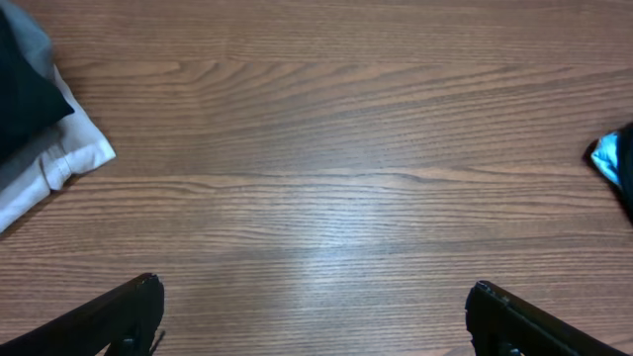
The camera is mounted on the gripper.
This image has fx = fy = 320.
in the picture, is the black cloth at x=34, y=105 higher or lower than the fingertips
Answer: higher
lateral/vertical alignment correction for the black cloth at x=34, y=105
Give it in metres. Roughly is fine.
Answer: left by 0.18, up by 0.02
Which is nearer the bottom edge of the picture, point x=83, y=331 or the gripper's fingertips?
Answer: point x=83, y=331
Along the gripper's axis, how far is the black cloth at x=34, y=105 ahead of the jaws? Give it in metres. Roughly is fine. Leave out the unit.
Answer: 0.14
